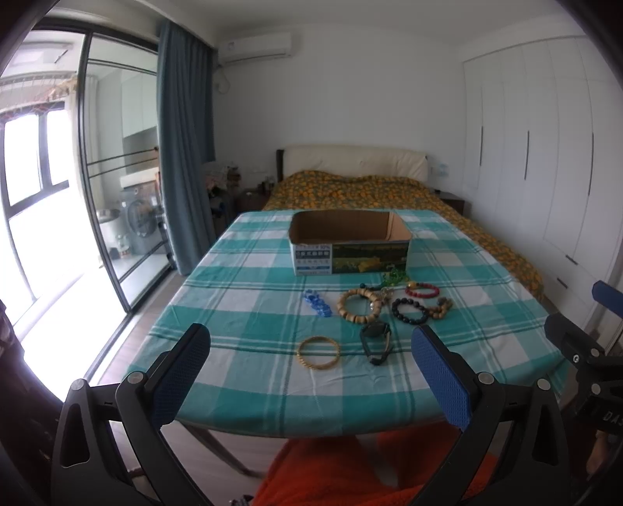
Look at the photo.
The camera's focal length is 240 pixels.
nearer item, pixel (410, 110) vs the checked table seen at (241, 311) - the checked table seen at (241, 311)
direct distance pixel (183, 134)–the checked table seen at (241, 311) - 1.86 m
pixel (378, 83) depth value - 2.12 m
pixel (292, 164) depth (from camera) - 2.49 m
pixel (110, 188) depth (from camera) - 2.12 m
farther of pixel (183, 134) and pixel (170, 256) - pixel (170, 256)
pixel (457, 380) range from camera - 0.07 m
